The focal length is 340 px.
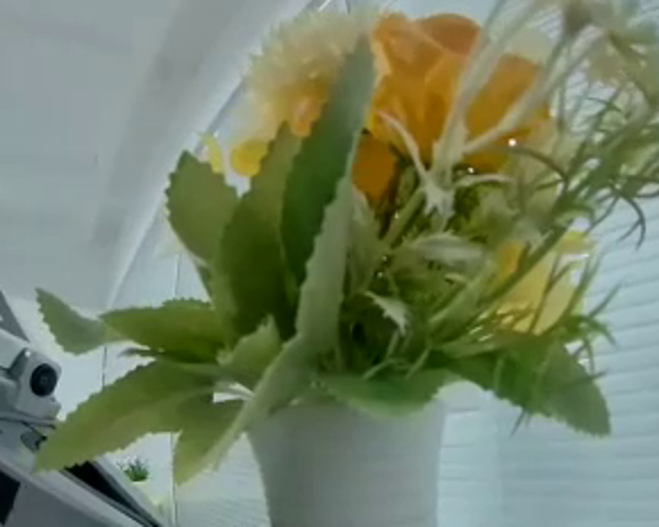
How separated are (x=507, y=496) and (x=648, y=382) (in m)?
0.20

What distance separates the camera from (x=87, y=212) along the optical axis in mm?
3290

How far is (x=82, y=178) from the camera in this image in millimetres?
2883

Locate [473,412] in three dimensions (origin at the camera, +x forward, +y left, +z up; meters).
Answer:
(0.375, -0.182, -0.178)

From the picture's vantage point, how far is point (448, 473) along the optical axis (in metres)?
0.37

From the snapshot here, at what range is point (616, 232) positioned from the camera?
0.32 metres

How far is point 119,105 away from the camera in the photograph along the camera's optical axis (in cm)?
236.6

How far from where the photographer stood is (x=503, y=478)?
1.021 ft

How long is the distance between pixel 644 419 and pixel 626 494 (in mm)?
78

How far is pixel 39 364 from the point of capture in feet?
0.47

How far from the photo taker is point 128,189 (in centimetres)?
315.2

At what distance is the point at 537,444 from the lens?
300 mm

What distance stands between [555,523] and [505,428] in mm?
124

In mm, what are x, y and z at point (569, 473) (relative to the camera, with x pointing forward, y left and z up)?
(262, -255, -204)

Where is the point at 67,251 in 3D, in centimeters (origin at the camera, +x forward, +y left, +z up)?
(356.8, 298.2, 31.6)
